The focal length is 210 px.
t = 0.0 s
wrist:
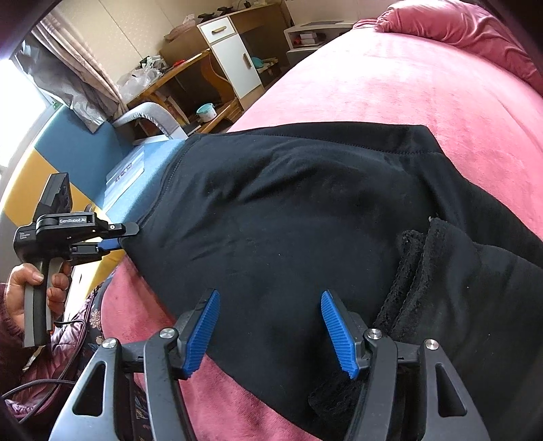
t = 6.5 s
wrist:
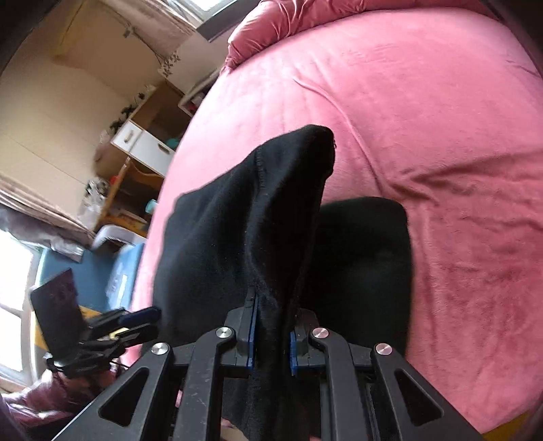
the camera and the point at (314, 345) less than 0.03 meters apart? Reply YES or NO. NO
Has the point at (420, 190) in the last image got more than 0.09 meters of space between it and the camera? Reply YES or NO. YES
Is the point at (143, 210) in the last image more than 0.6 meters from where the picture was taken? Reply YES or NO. YES
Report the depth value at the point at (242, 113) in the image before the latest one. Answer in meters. 1.279 meters
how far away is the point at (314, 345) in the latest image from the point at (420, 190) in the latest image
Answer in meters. 0.158 meters
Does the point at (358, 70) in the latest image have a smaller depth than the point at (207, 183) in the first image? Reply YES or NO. NO
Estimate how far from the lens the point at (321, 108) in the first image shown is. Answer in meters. 0.234 meters
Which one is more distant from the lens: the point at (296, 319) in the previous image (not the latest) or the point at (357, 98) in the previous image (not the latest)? the point at (357, 98) in the previous image (not the latest)
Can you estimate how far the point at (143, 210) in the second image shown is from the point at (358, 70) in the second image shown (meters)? 1.667 meters
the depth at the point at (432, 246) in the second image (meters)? 0.125 meters
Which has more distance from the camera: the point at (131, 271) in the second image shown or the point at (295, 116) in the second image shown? the point at (131, 271) in the second image shown
